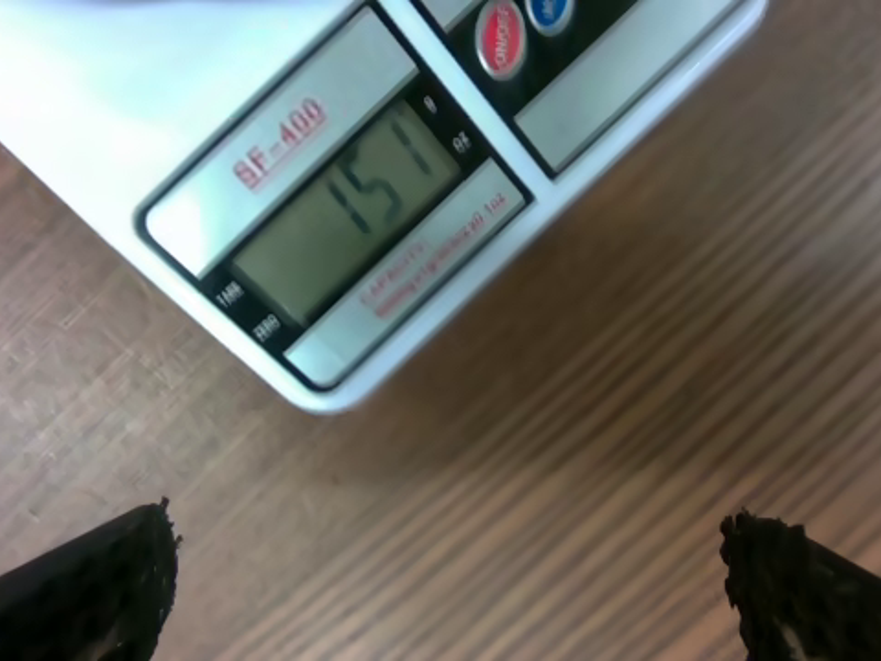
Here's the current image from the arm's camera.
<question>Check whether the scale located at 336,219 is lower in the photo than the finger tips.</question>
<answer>No.</answer>
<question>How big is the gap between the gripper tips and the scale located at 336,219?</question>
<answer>72 millimeters away.</answer>
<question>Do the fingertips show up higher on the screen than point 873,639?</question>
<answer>Yes.</answer>
